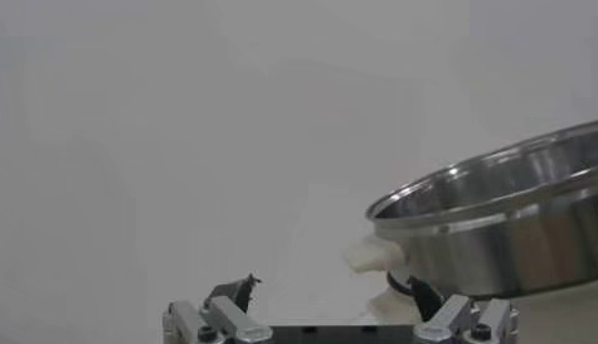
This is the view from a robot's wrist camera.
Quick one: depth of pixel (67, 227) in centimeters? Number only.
63.8

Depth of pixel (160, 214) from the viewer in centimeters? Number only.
66.6

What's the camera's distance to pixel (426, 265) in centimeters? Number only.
32.1

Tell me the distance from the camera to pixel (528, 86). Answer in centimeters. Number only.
78.6

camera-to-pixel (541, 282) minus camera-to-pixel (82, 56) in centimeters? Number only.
-36.0

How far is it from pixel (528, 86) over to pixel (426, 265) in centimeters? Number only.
62.3

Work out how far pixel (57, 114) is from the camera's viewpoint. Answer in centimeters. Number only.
63.3

